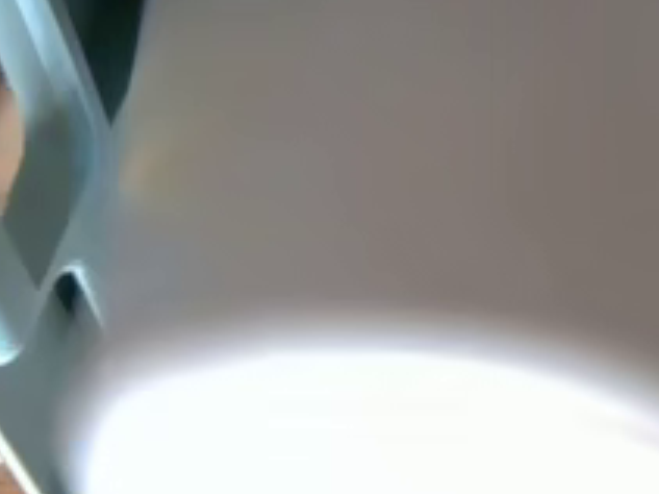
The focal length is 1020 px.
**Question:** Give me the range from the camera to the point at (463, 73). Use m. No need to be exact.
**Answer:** 0.09

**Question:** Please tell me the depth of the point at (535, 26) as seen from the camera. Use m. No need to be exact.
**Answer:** 0.09

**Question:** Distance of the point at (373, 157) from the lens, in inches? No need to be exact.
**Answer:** 3

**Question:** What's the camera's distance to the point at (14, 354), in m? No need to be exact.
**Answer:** 0.12

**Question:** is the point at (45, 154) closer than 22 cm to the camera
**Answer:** yes

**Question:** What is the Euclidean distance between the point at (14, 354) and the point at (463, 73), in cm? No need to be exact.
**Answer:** 7

